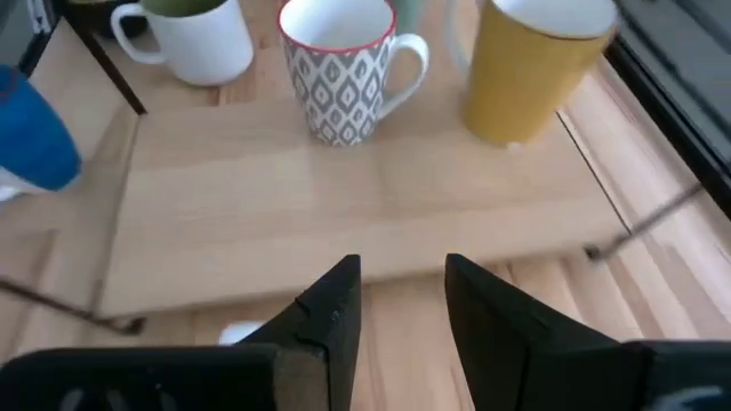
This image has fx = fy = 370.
**Determine the axial distance between the fingertips and the shelf board at pixel column 342, row 195. A rough figure will do.**
~20 centimetres

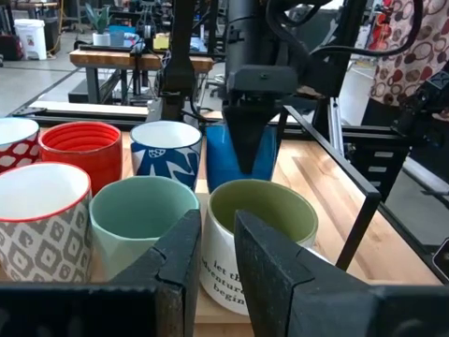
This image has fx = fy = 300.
**Determine the axial distance between the fingertips and the olive mug at pixel column 271, row 210. A rough figure will do.**
~18 centimetres

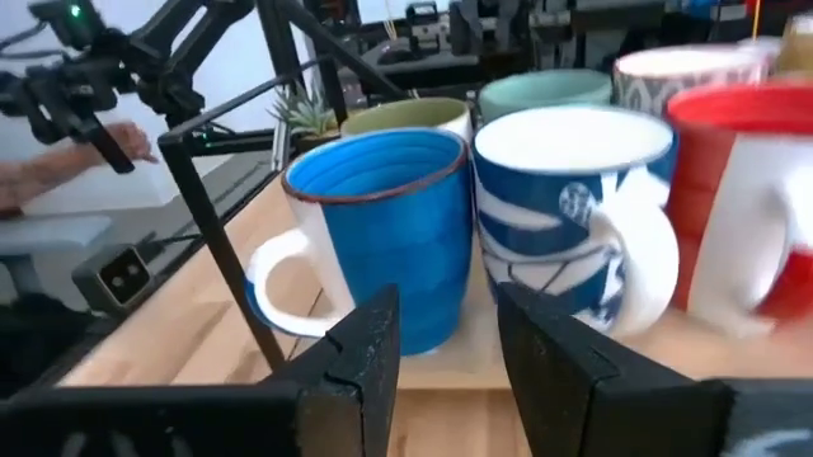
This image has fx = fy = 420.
**Determine the axial distance between the fingertips and the blue mug at pixel column 381, row 229. A rough figure will do.**
~6 centimetres

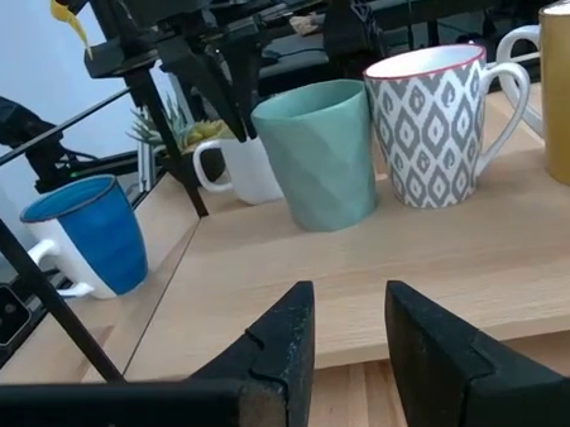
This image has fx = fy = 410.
**Determine the axial distance between the fingertips and the grey-patterned mug at pixel column 440, row 126. A rough figure will do.**
~19 centimetres

